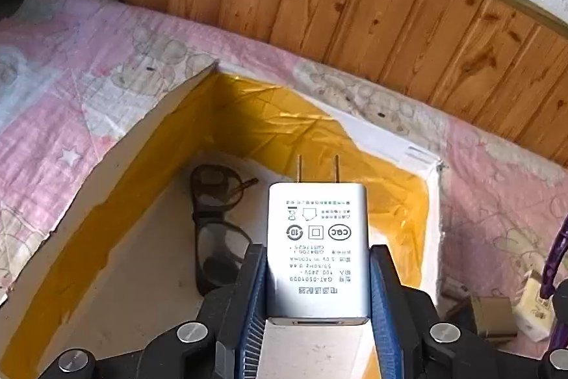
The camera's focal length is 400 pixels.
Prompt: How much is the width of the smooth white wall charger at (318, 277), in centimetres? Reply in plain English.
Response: The real-world width of the smooth white wall charger at (318, 277) is close to 2.9 centimetres.

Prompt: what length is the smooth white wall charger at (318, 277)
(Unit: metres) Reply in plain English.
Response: At its longest, the smooth white wall charger at (318, 277) measures roughly 0.042 metres.

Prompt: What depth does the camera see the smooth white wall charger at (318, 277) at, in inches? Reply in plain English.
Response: Measured from the camera, the smooth white wall charger at (318, 277) is 4.3 inches away.

